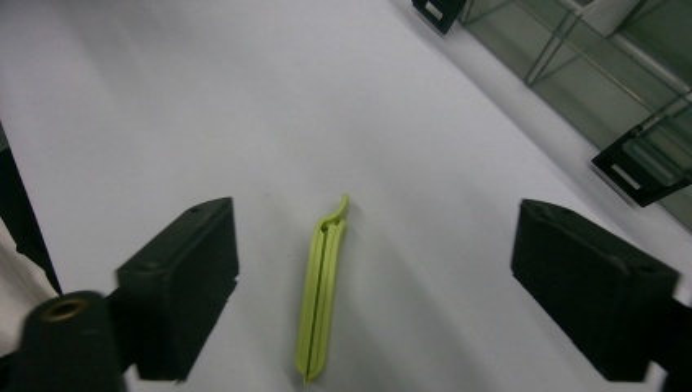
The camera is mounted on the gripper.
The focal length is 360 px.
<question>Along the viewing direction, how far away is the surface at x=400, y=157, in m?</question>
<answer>About 0.159 m</answer>
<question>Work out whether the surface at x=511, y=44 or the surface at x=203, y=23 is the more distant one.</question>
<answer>The surface at x=203, y=23</answer>
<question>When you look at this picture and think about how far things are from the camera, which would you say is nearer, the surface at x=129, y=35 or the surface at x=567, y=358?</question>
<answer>The surface at x=567, y=358</answer>
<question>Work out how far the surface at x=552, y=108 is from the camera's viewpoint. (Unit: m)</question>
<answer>About 0.169 m</answer>
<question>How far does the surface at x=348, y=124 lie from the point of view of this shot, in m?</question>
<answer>About 0.166 m</answer>
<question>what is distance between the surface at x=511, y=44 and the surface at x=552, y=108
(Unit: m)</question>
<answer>About 0.036 m</answer>
